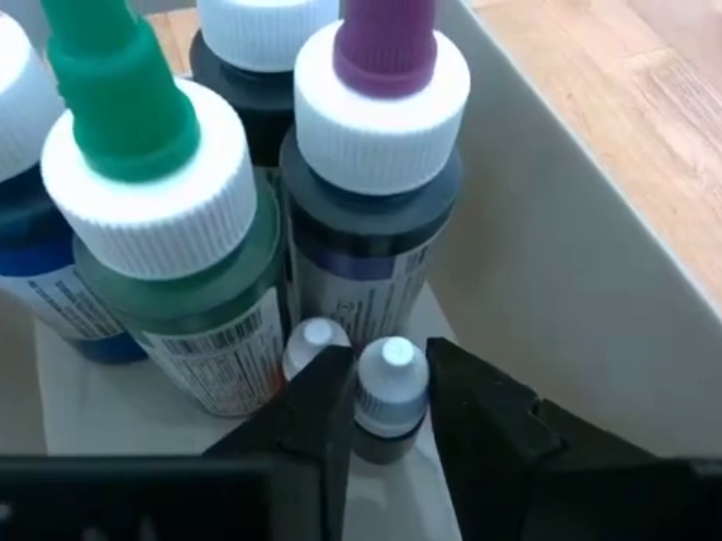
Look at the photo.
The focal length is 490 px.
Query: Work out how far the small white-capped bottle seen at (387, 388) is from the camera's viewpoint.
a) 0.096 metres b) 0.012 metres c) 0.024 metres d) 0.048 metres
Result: a) 0.096 metres
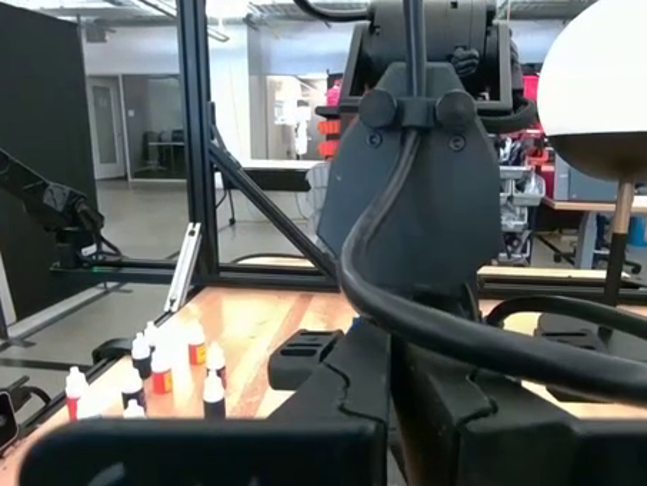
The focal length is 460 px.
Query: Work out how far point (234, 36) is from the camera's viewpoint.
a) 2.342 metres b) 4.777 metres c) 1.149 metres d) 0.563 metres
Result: b) 4.777 metres
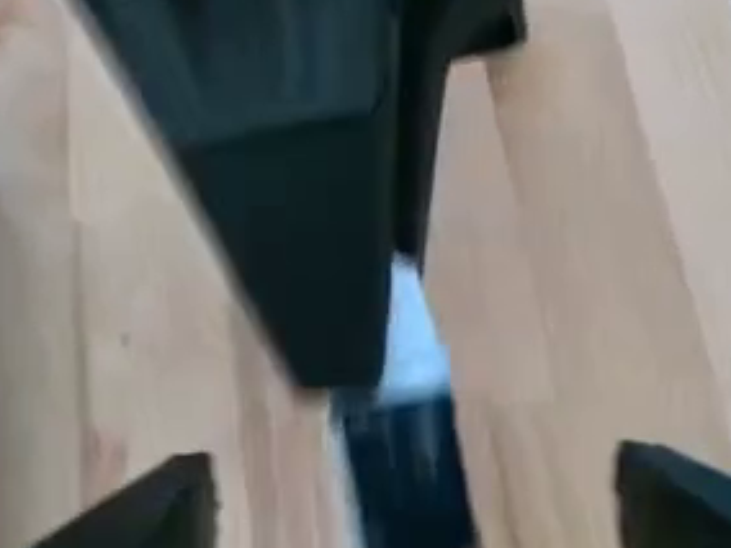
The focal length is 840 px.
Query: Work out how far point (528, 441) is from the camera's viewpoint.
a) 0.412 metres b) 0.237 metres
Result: b) 0.237 metres
